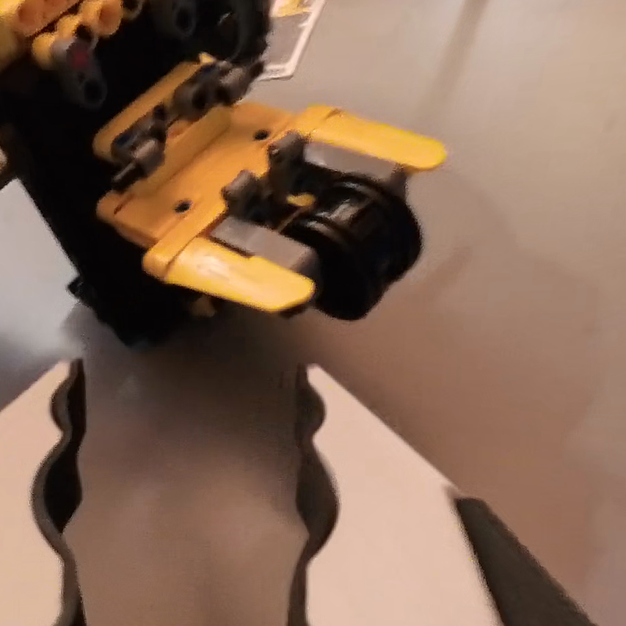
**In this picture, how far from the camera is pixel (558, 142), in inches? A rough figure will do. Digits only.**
11

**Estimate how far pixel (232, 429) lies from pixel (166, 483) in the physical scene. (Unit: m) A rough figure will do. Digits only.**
0.03

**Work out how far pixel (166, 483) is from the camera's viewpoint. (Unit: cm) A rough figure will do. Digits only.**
19

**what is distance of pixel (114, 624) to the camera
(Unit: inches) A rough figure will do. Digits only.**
6

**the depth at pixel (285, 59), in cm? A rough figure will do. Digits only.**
36

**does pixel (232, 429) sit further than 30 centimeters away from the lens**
no

